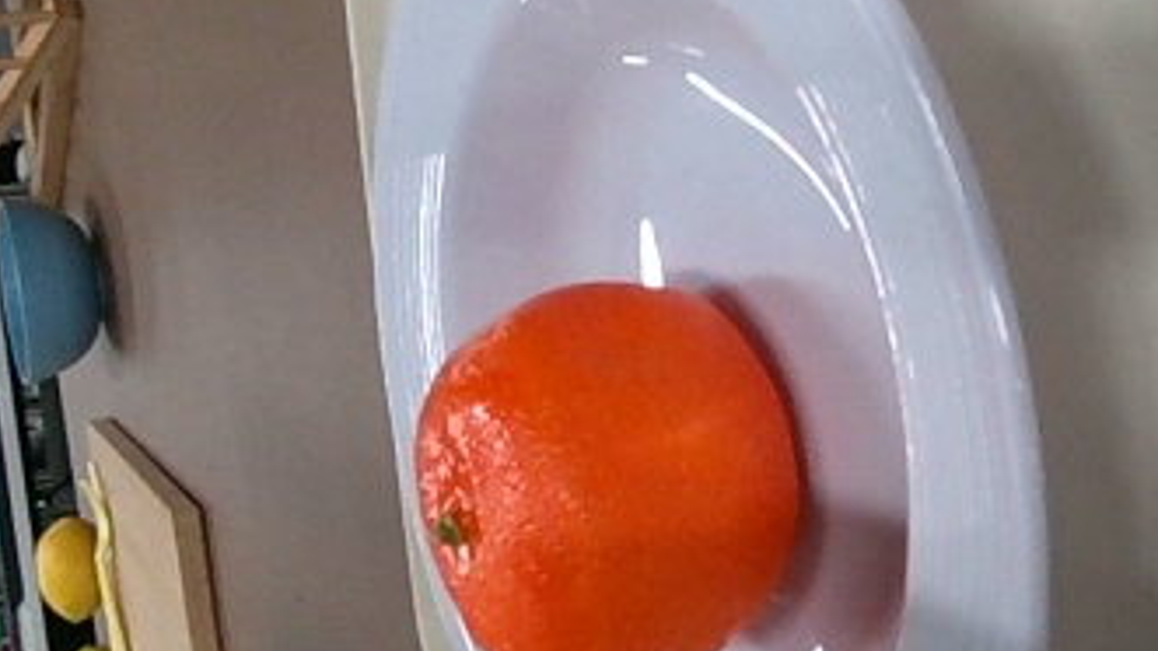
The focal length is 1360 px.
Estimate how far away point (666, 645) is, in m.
0.232
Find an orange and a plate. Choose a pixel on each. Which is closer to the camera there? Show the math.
Orange: pixel (610, 463), depth ≈ 22.0 cm
Plate: pixel (655, 71), depth ≈ 26.4 cm
Depths: 22.0 < 26.4
Closer: orange
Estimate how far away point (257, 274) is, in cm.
58.7
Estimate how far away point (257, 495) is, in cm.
63.8
